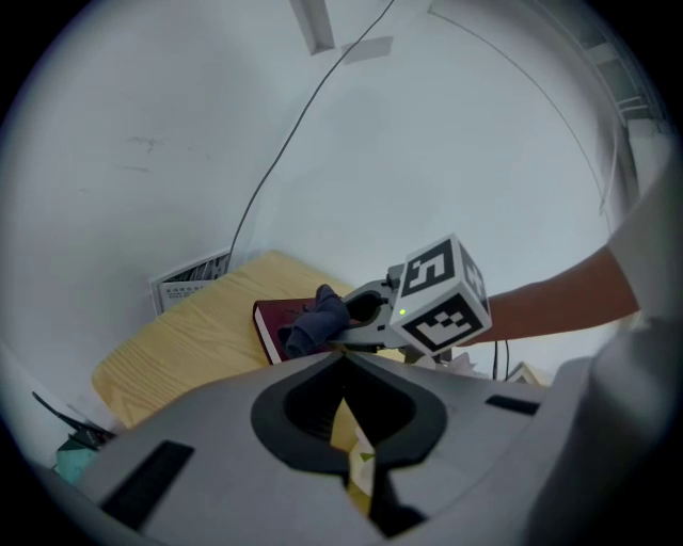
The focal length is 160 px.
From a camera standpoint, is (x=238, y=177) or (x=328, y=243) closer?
(x=238, y=177)

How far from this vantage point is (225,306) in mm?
274

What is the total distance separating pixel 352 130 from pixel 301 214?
35.6 cm

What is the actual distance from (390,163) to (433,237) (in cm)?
31.0

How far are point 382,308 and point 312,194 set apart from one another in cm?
50.9

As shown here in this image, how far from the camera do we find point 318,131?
1.501 ft

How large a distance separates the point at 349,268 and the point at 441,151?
558 mm

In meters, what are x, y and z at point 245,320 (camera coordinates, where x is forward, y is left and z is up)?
(0.275, 0.181, -0.091)

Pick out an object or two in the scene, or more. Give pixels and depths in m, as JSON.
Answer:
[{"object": "cloth", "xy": [315, 320], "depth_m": 0.179}]

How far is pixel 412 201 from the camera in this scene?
51.6cm

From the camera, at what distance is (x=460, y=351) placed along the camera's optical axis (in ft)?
2.299

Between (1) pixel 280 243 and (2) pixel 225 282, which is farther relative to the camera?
(1) pixel 280 243

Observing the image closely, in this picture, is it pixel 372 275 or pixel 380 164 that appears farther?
pixel 372 275

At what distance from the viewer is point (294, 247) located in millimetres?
623

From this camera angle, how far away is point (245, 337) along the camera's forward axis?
24.5cm

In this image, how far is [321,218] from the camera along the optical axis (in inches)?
22.56

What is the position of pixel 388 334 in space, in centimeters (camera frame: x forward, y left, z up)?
(16.1, -5.1, -6.5)

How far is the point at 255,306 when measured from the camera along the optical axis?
27.1cm
